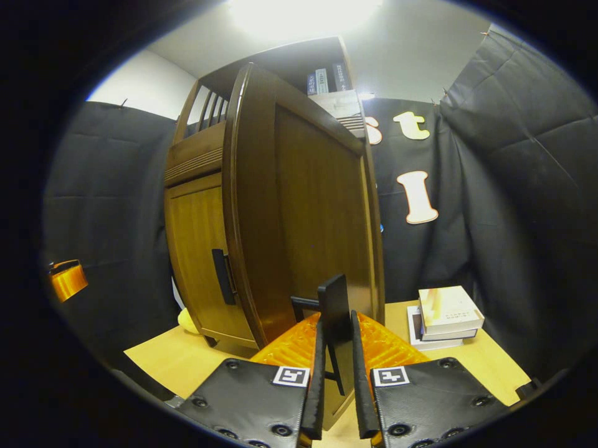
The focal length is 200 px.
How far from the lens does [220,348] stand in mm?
507

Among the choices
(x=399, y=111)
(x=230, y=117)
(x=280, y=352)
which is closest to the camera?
(x=280, y=352)

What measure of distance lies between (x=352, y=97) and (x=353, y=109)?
4.1 cm

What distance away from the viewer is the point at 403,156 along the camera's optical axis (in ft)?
3.128

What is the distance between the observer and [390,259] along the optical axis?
939 millimetres

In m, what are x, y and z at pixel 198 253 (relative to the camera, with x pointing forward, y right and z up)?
(0.454, -0.254, -0.079)

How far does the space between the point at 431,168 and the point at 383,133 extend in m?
0.371

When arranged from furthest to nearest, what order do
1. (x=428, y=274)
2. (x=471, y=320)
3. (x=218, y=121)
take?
1. (x=428, y=274)
2. (x=218, y=121)
3. (x=471, y=320)

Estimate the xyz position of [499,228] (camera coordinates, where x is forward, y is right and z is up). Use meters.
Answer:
(0.521, 0.818, -0.013)

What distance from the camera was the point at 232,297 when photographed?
395mm

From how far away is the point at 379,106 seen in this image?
1.056 metres

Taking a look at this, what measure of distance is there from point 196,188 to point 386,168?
92.5 cm

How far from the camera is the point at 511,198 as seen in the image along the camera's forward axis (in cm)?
43.9

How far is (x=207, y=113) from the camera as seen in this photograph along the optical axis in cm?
69.8

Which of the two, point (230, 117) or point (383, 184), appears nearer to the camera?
point (230, 117)

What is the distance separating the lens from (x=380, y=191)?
0.973 metres

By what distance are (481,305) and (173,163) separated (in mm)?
1405

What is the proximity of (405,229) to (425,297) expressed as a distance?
1.530 ft

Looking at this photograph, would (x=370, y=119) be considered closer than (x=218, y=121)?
No

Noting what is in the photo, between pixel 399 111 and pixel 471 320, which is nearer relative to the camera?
pixel 471 320

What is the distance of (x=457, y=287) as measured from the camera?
53.4cm

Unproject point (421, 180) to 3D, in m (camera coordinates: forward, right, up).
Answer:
(0.905, 0.640, 0.272)

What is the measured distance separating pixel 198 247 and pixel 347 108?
484mm
